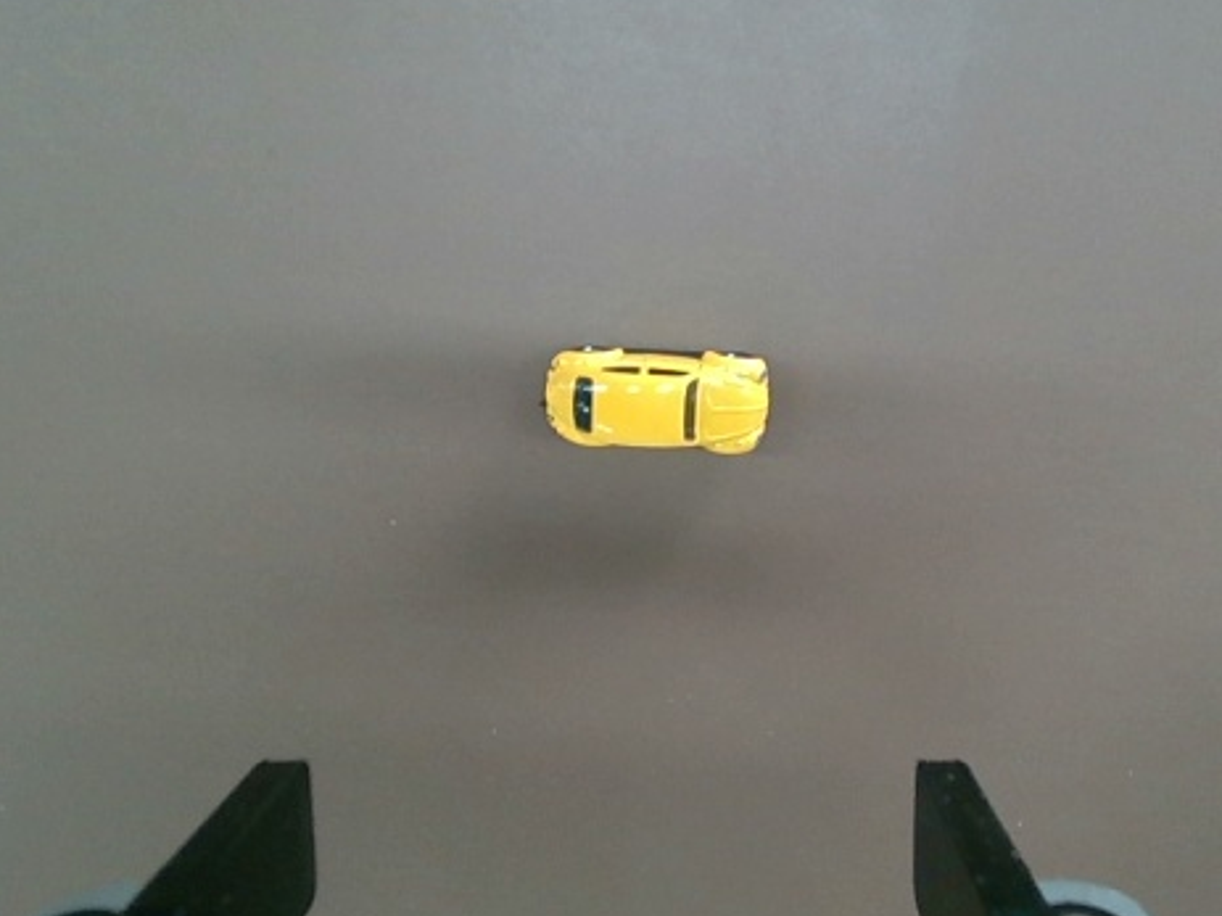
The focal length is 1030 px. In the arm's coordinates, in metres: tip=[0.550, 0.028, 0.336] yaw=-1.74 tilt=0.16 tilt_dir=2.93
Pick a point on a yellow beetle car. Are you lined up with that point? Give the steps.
Yellow beetle car: pixel (629, 397)
Where the gripper would land: (662, 369)
Gap right in the picture ~ -0.015 m
Gap up in the picture ~ -0.010 m
Picture right, in the arm's axes = (cos(yaw), sin(yaw)) = (cos(-1.74), sin(-1.74)) = (-0.168, -0.986)
Picture up, in the arm's axes = (-sin(yaw), cos(yaw)) = (0.986, -0.168)
Move = gap right * picture right + gap up * picture up = -0.015 * (-0.168, -0.986) + (-0.010) * (0.986, -0.168) = (-0.007, 0.016) m
Goal = tip + move = (0.550, 0.028) + (-0.007, 0.016) = (0.543, 0.044) m
Distance to move = sqrt((-0.007)**2 + 0.016**2) = 0.017 m
Lined up (within 0.02 m)? 0.017 < 0.02, so yes
